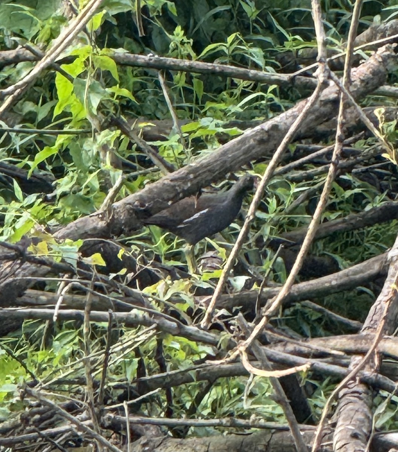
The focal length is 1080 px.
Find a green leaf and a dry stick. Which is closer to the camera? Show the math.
Green leaf: at (43, 156), depth ≈ 340.3 cm
Dry stick: at (258, 201), depth ≈ 244.0 cm
Depths: 244.0 < 340.3
Closer: dry stick
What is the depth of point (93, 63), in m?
3.379
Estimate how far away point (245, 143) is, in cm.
338.3
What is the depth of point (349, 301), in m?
3.689
